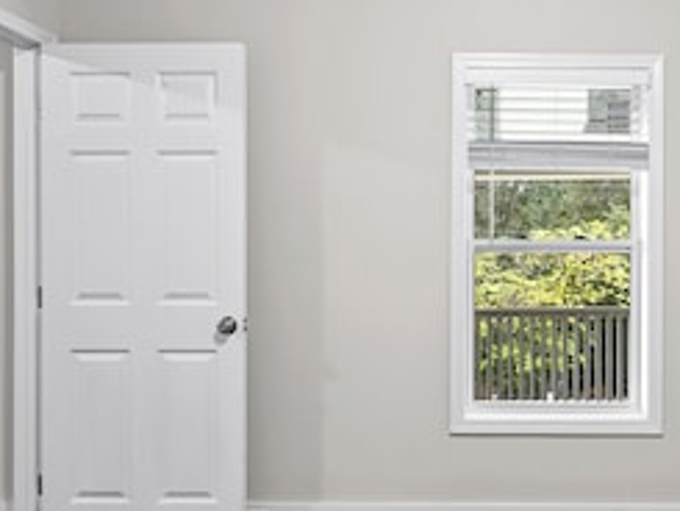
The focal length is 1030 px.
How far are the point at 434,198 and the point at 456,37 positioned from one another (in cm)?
72

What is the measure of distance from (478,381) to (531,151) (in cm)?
107

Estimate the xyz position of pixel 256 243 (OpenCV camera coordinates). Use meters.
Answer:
(-0.35, -0.06, 4.65)

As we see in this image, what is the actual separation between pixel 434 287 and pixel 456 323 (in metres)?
0.19

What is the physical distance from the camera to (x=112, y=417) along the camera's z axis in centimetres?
453

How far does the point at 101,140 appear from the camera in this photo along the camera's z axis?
454 centimetres

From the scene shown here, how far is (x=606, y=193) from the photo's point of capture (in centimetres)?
461

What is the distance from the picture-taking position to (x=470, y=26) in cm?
455

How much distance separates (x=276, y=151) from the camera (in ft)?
15.3

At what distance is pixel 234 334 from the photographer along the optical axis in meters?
4.44

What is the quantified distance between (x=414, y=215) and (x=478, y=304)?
51 cm

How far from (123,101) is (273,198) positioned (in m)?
0.74

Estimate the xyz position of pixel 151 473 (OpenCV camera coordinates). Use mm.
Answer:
(-778, 919, 4504)

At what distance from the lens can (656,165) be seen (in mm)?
4437

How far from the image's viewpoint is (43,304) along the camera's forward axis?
4.59 metres

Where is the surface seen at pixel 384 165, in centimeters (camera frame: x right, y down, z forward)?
(21, -40, 459)

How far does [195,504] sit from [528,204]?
195 cm

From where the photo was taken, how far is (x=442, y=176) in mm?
4557
